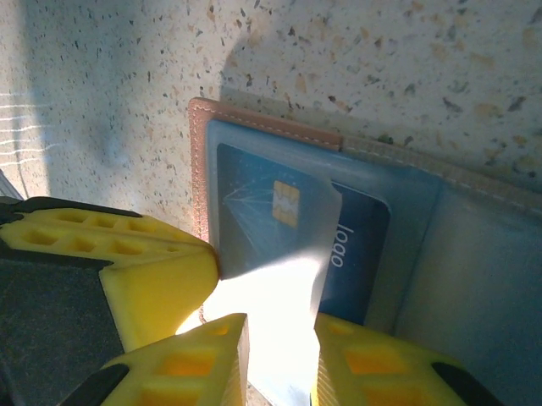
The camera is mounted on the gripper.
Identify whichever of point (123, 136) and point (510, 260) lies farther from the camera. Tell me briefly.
Point (123, 136) is further away.
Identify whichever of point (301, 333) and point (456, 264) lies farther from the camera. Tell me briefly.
Point (301, 333) is further away.
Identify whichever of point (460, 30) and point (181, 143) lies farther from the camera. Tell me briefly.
Point (181, 143) is further away.
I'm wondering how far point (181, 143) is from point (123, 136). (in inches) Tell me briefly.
I get 2in.
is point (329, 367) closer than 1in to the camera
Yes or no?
No
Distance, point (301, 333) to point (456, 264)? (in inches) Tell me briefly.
Roughly 2in in a straight line.
